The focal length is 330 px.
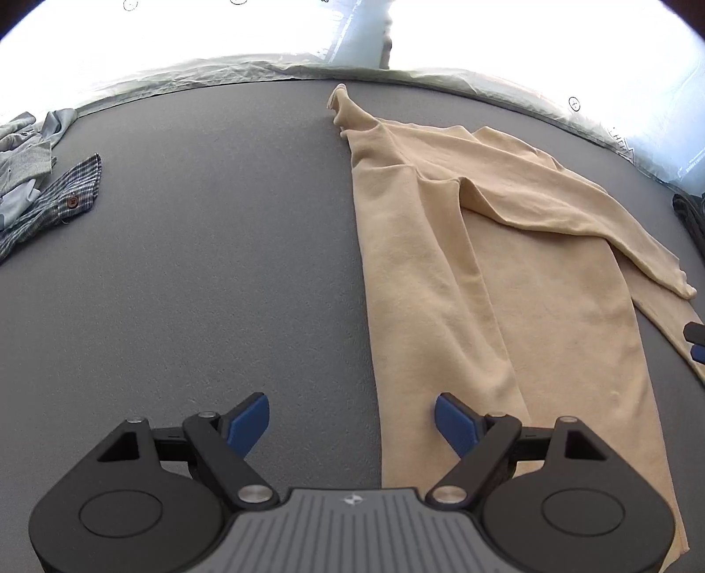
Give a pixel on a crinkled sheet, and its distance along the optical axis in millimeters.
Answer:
(220,75), 380 millimeters

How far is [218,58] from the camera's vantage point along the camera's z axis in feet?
1.23

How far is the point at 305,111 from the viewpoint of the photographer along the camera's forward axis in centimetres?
33.8

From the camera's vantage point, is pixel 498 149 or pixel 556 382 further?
pixel 498 149

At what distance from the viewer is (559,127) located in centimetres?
42.4

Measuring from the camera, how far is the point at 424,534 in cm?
4.9

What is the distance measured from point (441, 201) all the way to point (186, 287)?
19.5 cm

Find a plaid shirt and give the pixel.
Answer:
(57, 207)

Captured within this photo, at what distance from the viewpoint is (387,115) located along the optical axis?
0.35 m

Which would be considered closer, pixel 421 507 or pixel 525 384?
pixel 421 507

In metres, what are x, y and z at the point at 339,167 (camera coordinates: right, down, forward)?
(-0.011, -0.142, 0.281)

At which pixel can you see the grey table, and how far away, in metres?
[198, 287], 0.208 metres

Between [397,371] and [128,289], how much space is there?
199 millimetres

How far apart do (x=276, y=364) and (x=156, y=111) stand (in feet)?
1.45

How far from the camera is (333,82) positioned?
0.39m

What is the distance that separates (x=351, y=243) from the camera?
0.773ft

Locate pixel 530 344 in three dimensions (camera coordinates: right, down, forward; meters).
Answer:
(0.123, 0.016, 0.202)

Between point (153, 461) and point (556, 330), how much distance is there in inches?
9.77

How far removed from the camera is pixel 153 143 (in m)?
0.30

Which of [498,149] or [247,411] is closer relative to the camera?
[247,411]
